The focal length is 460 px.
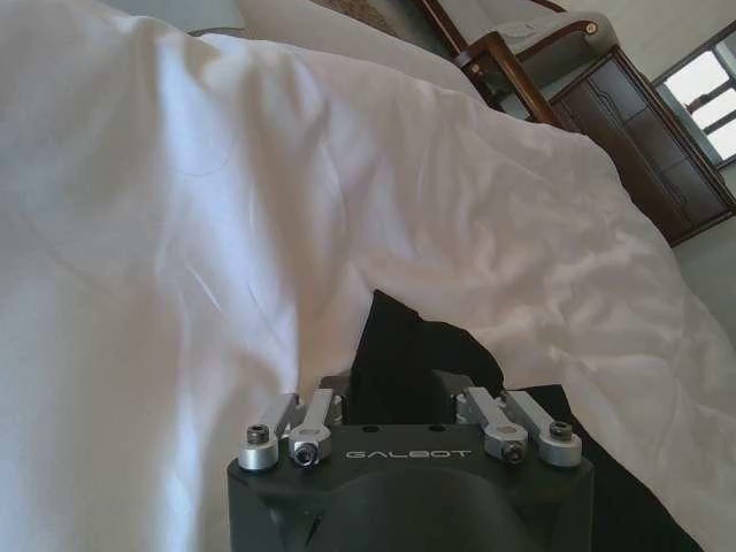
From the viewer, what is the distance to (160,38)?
0.209 metres

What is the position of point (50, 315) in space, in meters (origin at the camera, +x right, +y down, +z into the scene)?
(-0.106, 0.011, 0.149)

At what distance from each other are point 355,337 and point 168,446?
119 mm

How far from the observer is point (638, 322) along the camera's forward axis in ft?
2.096

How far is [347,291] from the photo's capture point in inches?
10.56

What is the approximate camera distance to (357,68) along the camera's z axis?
0.327 metres

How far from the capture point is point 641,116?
8.387ft

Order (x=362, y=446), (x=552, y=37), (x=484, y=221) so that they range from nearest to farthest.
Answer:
(x=362, y=446)
(x=484, y=221)
(x=552, y=37)

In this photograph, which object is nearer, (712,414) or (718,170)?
(712,414)

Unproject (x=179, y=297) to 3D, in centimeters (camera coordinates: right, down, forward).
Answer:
(-7.8, 0.6, 18.6)

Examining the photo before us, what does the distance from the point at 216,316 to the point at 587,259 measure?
1.899ft

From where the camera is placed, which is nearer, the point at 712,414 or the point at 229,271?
the point at 229,271

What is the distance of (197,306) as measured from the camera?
7.43 inches

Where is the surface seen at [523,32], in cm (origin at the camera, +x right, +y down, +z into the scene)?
(90.2, -146.7, 265.1)

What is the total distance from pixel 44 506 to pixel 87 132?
130mm

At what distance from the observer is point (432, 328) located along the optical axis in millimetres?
298

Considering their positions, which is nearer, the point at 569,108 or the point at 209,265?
the point at 209,265

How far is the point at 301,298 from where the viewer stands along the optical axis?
22.2cm

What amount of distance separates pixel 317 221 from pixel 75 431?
15.8cm

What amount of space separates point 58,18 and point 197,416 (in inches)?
6.36

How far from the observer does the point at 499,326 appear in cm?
35.1

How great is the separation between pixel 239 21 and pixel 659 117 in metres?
2.723

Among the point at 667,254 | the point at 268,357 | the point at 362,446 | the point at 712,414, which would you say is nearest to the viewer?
the point at 362,446
